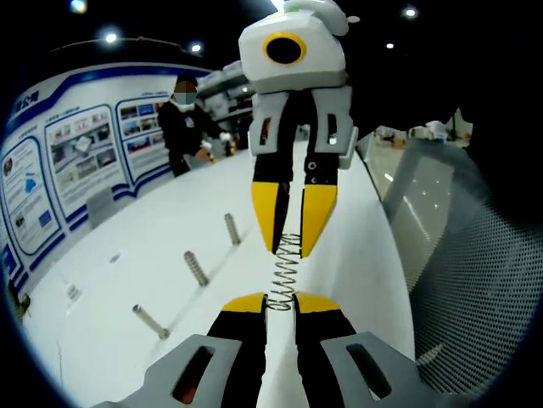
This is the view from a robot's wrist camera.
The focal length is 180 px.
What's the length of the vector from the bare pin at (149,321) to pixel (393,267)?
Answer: About 308 mm
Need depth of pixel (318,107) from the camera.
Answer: About 116 mm
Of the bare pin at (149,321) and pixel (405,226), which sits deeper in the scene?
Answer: Pixel (405,226)
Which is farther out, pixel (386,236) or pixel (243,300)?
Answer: Pixel (386,236)
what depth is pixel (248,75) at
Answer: About 108 mm
